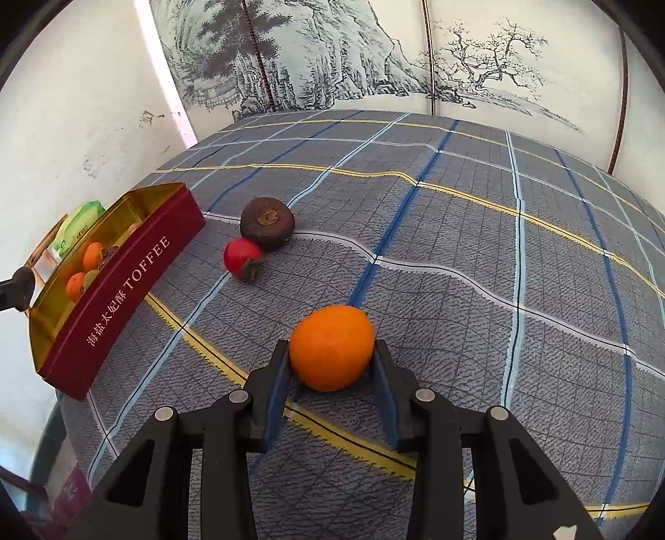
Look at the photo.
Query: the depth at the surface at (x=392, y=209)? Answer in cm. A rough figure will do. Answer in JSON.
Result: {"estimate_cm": 20}
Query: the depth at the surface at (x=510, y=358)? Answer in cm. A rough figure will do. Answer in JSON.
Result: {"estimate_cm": 11}
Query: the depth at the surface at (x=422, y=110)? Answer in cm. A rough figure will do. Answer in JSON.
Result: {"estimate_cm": 51}
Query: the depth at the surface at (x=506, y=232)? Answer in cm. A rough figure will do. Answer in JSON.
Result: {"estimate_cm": 17}
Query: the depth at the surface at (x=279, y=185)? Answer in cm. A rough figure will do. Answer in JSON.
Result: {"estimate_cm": 26}
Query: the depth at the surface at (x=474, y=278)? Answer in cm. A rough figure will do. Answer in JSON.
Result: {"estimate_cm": 15}
